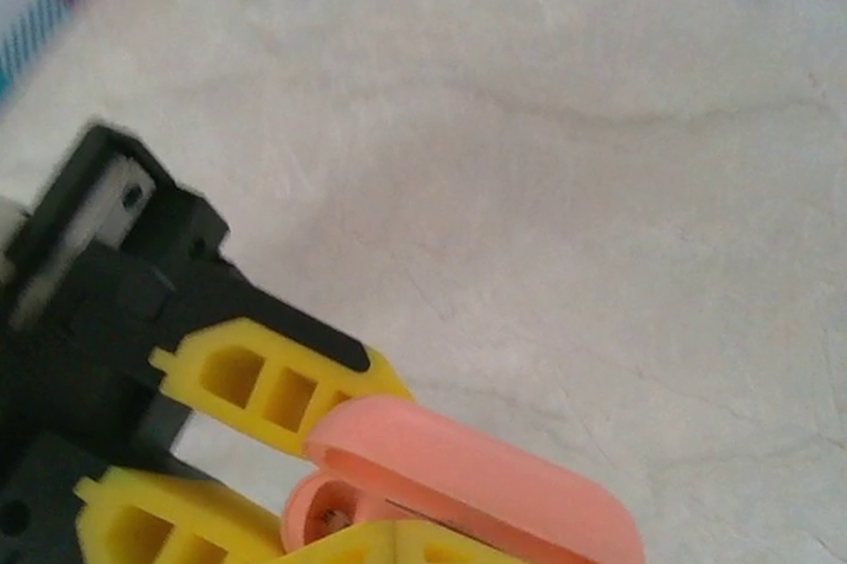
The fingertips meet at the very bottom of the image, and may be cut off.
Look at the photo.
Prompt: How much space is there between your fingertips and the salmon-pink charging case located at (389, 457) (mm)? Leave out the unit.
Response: 18

